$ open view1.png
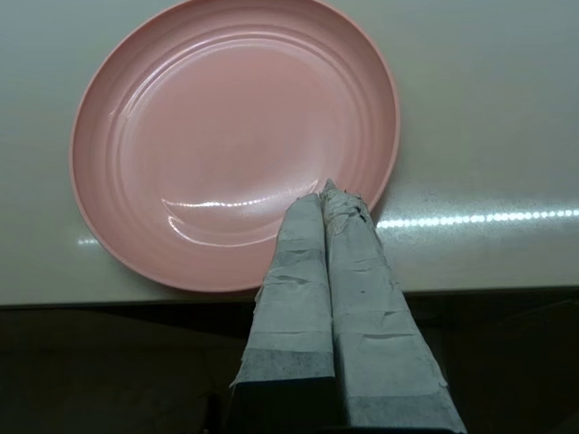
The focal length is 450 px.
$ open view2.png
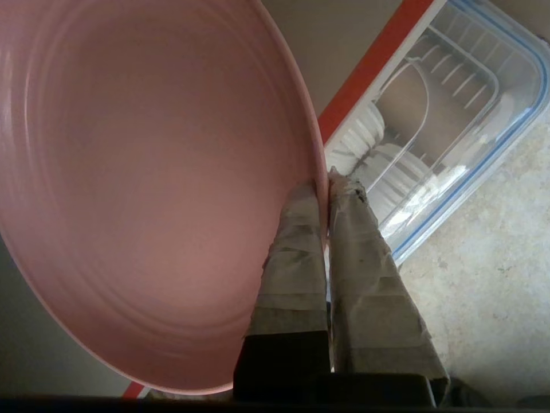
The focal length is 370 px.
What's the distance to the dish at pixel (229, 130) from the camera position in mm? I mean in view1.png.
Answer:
282 mm
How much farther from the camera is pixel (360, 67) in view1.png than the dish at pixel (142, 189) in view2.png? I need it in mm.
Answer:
82 mm
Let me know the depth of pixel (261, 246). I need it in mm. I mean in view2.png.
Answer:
166 mm
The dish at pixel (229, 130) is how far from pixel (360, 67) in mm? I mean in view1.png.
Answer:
89 mm
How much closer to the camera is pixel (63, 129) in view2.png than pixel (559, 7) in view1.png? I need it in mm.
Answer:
90 mm
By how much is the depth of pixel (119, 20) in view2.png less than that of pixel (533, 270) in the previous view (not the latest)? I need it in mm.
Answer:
68 mm
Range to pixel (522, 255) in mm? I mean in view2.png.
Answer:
550 mm
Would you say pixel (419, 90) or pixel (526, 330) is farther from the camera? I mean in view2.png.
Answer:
Pixel (526, 330)
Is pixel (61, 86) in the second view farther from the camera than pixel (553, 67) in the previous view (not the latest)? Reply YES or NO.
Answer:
NO
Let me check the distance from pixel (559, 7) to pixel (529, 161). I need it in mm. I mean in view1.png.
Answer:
110 mm
